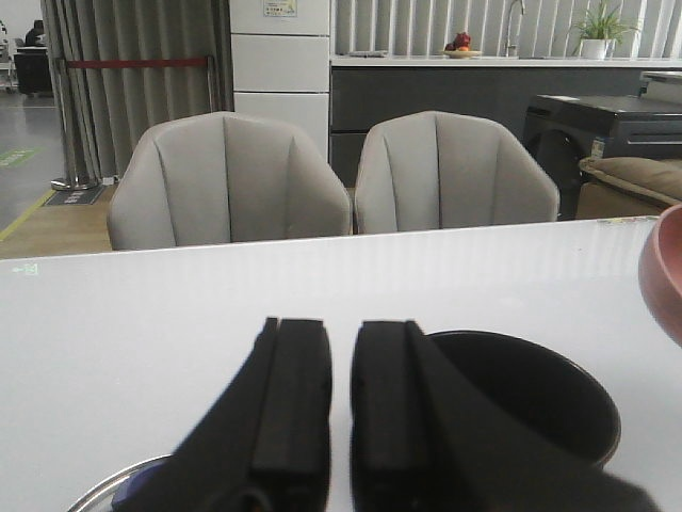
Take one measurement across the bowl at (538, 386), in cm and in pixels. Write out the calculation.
Actual span ~ 14.8 cm
Opposite edges: (454, 330), (618, 440)
Span in pixels = sqrt((618 - 454)**2 + (440 - 330)**2) = 197 px
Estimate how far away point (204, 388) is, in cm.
52.8
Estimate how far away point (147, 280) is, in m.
0.747
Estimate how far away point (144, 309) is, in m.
0.672
